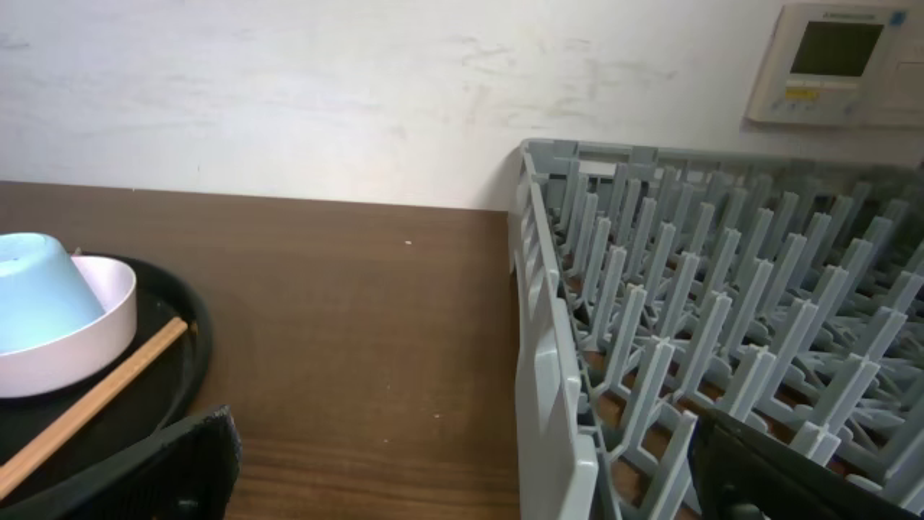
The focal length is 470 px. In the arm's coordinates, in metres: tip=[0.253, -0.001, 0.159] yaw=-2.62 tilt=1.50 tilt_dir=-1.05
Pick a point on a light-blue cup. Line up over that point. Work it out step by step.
Light-blue cup: at (49, 304)
Spot straight below the gripper: below the image
Offset right in the image ~ -0.263 m
Offset up in the image ~ 0.181 m
Image right, in the arm's axes = (cos(yaw), sin(yaw)) = (cos(-2.62), sin(-2.62)) = (-0.867, -0.498)
Image up, in the arm's axes = (-sin(yaw), cos(yaw)) = (0.498, -0.867)
Move = offset right * image right + offset up * image up = -0.263 * (-0.867, -0.498) + 0.181 * (0.498, -0.867) = (0.318, -0.026) m
Target = tip + move = (0.253, -0.001) + (0.318, -0.026) = (0.571, -0.027) m
Distance to move = sqrt(0.318**2 + (-0.026)**2) = 0.319 m
Lined up already (within 0.02 m)? 0.319 >= 0.02, so no
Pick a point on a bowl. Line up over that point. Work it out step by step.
Bowl: at (46, 367)
Spot straight below the gripper: below the image
Offset right in the image ~ -0.260 m
Offset up in the image ~ 0.158 m
Image right, in the arm's axes = (cos(yaw), sin(yaw)) = (cos(-2.62), sin(-2.62)) = (-0.867, -0.498)
Image up, in the arm's axes = (-sin(yaw), cos(yaw)) = (0.498, -0.867)
Move = offset right * image right + offset up * image up = -0.260 * (-0.867, -0.498) + 0.158 * (0.498, -0.867) = (0.304, -0.008) m
Target = tip + move = (0.253, -0.001) + (0.304, -0.008) = (0.557, -0.009) m
Distance to move = sqrt(0.304**2 + (-0.008)**2) = 0.304 m
Lined up already (within 0.02 m)? 0.304 >= 0.02, so no
